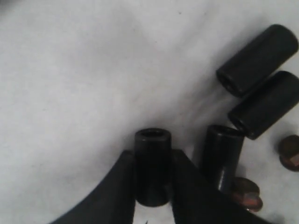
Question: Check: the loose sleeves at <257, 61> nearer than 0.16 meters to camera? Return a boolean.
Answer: True

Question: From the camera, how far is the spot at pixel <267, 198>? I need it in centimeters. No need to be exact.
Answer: I'd say 15 centimeters.

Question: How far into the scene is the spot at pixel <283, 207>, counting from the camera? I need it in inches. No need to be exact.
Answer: Maybe 6 inches.

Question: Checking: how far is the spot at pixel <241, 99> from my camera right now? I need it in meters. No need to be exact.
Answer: Estimated at 0.13 meters.

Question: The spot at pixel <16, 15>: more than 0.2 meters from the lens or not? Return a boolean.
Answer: False

